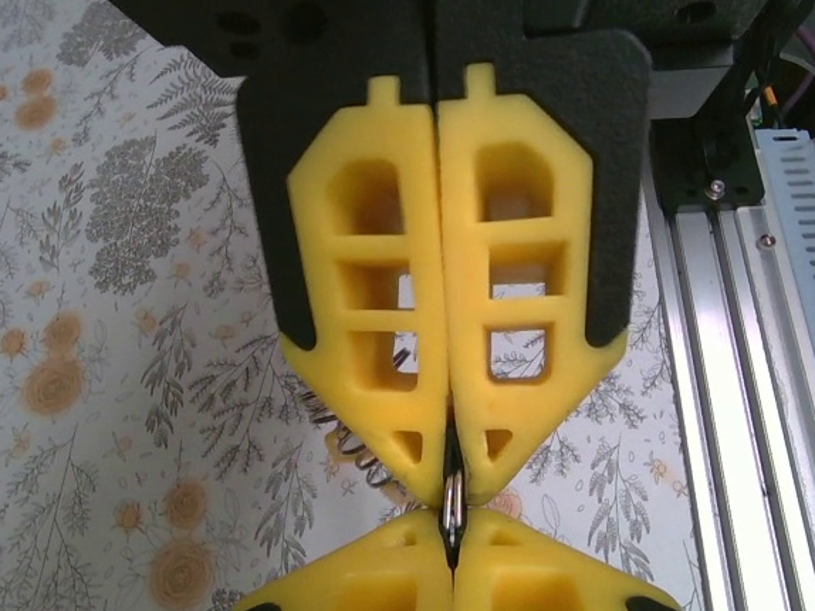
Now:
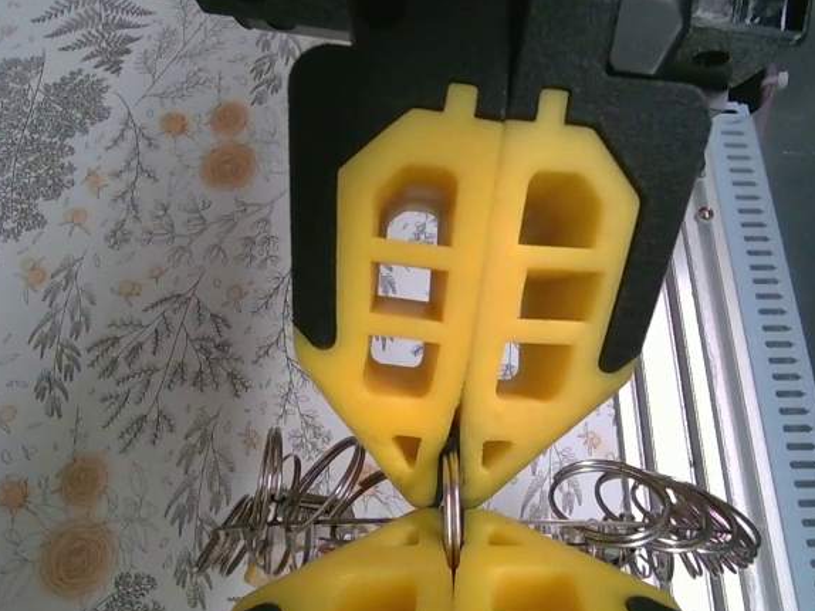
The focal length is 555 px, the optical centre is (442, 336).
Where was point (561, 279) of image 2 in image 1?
moved
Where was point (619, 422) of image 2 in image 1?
[686, 450]
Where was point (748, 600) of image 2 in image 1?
out of view
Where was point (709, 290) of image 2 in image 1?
[775, 316]
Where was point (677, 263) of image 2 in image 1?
[741, 292]
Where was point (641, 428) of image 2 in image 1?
[709, 456]
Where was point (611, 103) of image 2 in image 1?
moved
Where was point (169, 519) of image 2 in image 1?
[259, 541]
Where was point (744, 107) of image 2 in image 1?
[804, 133]
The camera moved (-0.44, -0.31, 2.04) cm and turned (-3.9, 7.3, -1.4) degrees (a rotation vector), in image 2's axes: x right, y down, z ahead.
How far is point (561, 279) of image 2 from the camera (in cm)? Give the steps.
Match in image 1: it moved, so can't triangulate
Estimated depth ≈ 8.4 cm
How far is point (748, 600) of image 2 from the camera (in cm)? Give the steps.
Match in image 1: out of view, so can't triangulate
Estimated depth ≈ 30.6 cm
